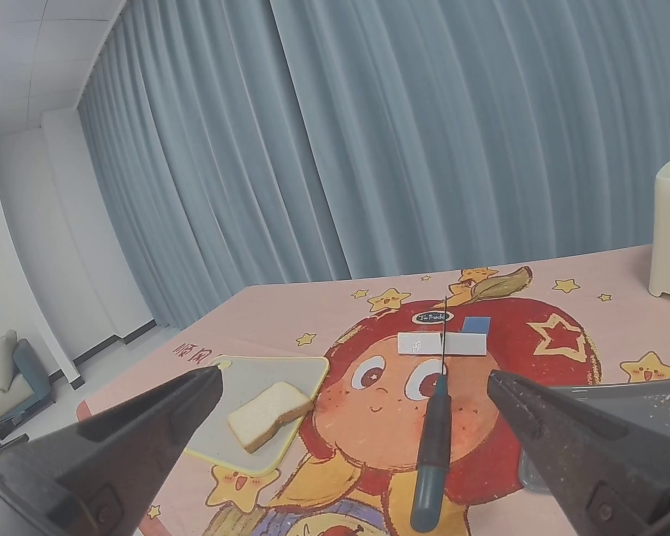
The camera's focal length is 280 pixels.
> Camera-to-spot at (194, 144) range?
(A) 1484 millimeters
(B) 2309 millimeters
(A)
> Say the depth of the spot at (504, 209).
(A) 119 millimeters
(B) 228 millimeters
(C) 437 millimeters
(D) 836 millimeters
(D)
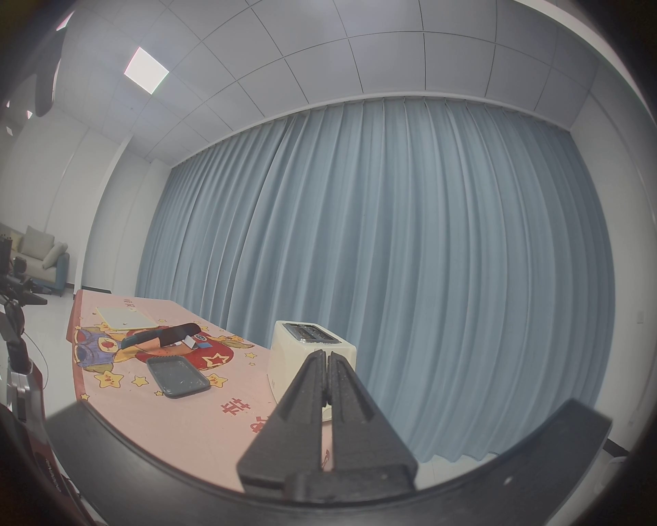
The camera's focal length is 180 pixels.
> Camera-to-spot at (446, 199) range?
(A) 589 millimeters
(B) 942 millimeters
(B)
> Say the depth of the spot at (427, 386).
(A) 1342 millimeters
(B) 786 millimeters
(B)
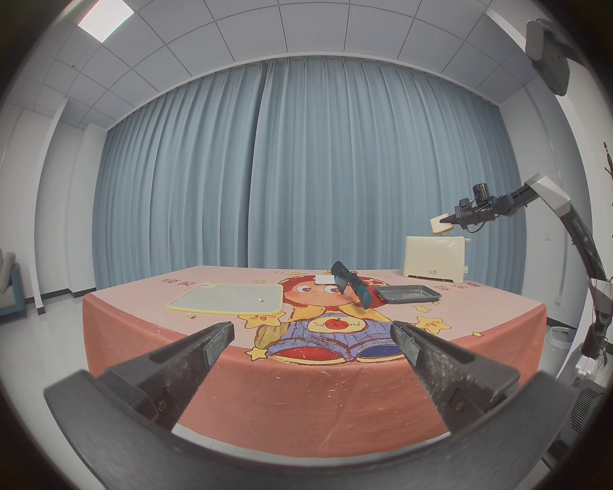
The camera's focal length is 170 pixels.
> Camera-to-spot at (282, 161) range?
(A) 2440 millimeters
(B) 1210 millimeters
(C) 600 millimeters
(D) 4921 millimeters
(B)
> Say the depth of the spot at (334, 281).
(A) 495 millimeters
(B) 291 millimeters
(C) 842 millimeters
(A)
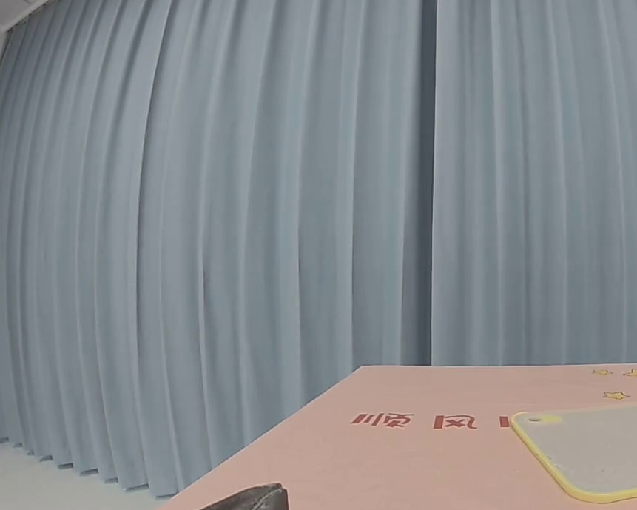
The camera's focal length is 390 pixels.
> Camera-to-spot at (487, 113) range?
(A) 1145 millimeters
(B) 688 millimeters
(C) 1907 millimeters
(A)
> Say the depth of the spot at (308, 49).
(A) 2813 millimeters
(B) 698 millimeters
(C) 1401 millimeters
(C)
